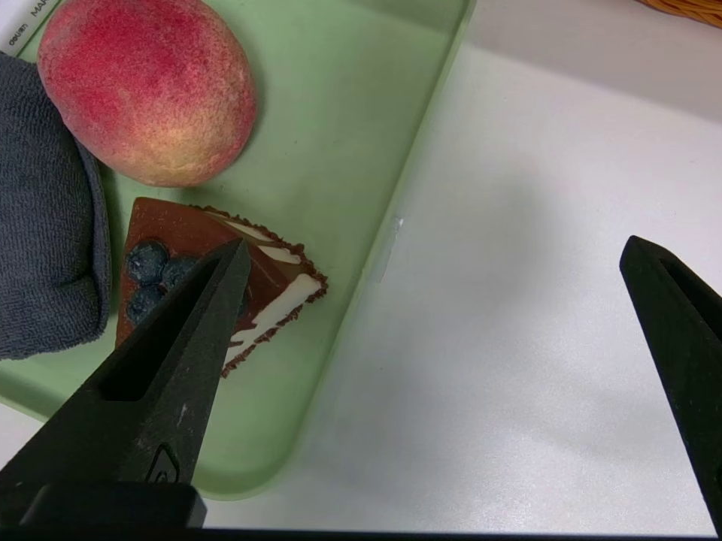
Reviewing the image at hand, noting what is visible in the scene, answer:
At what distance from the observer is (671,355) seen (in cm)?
9.0

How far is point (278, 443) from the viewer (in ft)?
0.71

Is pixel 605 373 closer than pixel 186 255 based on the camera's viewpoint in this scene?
No

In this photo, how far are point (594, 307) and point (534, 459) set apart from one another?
0.228ft

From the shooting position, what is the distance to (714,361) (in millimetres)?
76

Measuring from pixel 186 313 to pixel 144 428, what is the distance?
29 mm

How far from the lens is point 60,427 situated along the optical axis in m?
0.07

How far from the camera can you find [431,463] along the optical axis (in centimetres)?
20.7

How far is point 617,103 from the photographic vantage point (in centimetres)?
20.6

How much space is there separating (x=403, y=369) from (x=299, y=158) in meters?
0.10

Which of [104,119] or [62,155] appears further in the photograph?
[62,155]

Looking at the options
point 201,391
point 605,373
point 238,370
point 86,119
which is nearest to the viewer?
point 201,391

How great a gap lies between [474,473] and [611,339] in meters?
0.08

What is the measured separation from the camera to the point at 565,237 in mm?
206

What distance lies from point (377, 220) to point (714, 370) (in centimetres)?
15.4

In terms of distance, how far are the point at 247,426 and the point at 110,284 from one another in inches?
3.37

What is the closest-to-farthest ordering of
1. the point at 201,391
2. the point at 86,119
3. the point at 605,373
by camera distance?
the point at 201,391, the point at 86,119, the point at 605,373

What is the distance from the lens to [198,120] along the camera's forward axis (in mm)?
180

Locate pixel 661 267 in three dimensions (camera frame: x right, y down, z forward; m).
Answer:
(0.062, -0.001, 0.097)

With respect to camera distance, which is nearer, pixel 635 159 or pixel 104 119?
pixel 104 119

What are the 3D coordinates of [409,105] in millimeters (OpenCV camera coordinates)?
(22, -74, 218)

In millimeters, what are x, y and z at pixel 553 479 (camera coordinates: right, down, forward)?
(81, 88, 200)

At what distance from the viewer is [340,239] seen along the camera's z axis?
218mm
